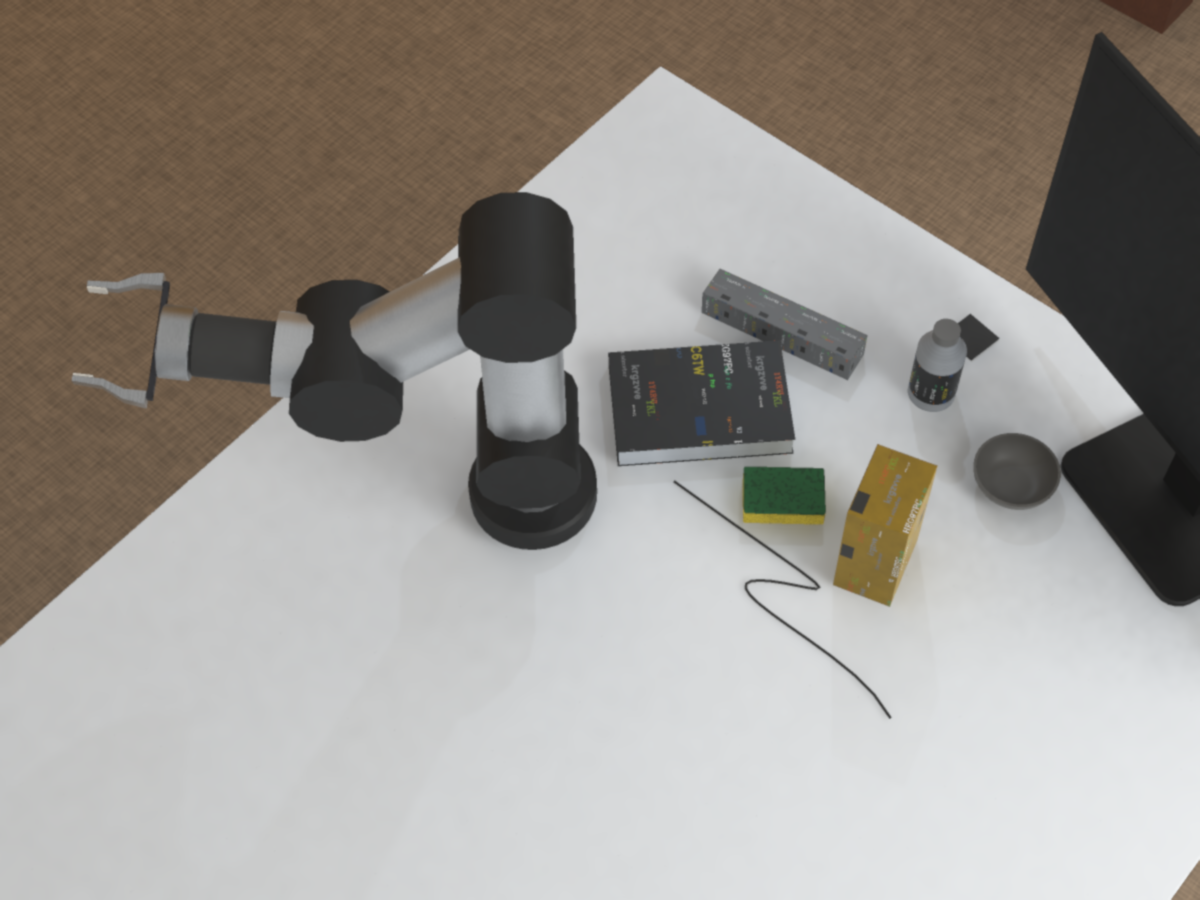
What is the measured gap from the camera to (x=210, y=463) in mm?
2060

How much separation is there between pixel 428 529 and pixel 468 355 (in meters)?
0.238

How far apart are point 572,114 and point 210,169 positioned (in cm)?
65.3

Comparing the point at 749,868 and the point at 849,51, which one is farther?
the point at 849,51

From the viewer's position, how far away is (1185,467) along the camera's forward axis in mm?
1959

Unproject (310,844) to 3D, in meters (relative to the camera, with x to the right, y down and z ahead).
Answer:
(-0.293, 0.399, 1.819)

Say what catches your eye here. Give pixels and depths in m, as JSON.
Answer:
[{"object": "tile", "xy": [976, 336], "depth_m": 2.129}]

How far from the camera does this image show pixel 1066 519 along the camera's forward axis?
2.001 m

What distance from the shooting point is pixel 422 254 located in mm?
3086

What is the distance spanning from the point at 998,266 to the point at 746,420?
1163mm

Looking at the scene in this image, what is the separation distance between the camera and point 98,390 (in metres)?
2.950

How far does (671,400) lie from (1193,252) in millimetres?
596

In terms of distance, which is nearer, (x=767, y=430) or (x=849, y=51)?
(x=767, y=430)

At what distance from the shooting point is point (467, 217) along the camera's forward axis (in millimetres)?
1686

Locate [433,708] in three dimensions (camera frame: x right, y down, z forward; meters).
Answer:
(-0.175, 0.272, 1.895)

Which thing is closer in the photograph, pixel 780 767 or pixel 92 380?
pixel 92 380

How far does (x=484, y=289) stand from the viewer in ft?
5.321

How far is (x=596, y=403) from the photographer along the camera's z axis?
209.3cm
